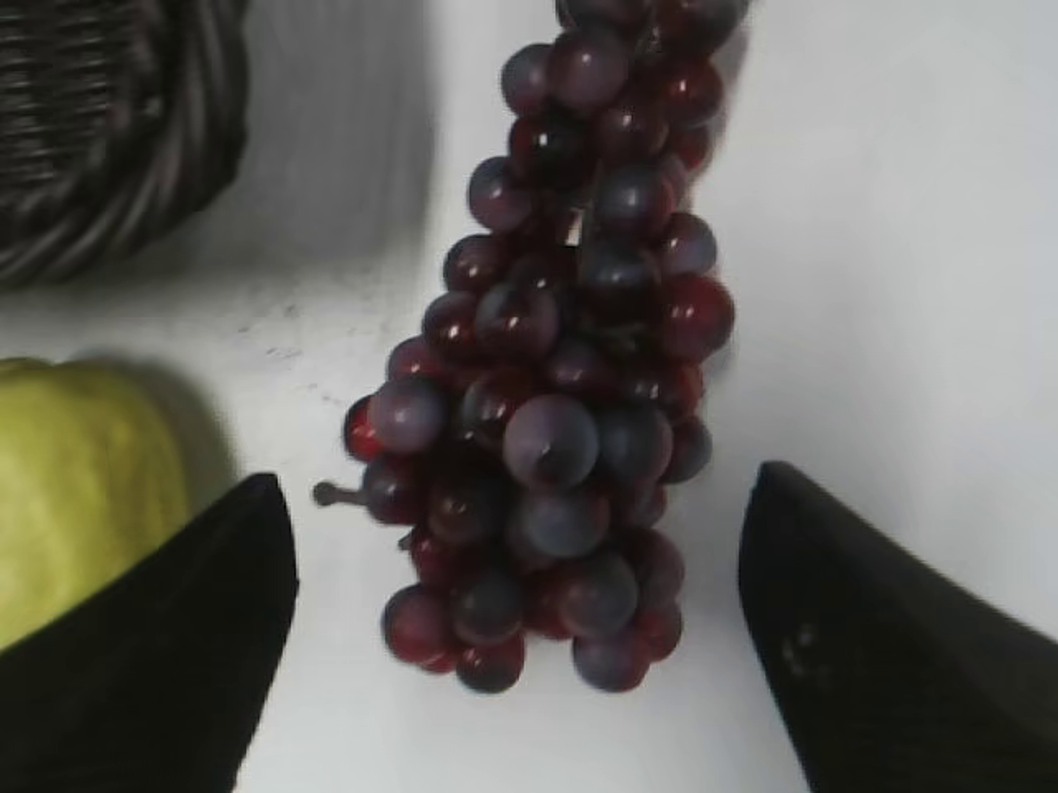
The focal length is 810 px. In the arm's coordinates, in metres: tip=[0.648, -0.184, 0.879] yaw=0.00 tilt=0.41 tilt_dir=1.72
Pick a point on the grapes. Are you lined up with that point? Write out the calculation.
Grapes: at (562, 380)
Where the gripper would land: (532, 497)
Error right in the picture ≈ 0.006 m
Error up in the picture ≈ 0.022 m
Picture right, in the arm's axes = (cos(yaw), sin(yaw)) = (cos(0.00), sin(0.00)) = (1.000, 0.000)
Picture up, in the arm's axes = (-sin(yaw), cos(yaw)) = (0.000, 1.000)
Move = error right · picture right + error up · picture up = 0.006 · (1.000, 0.000) + 0.022 · (0.000, 1.000) = (0.006, 0.022) m
Goal = tip + move = (0.648, -0.184) + (0.006, 0.022) = (0.654, -0.162) m
Distance to move = √(0.006² + 0.022²) = 0.023 m
Lined up (within 0.02 m)? 0.023 ≥ 0.02, so no
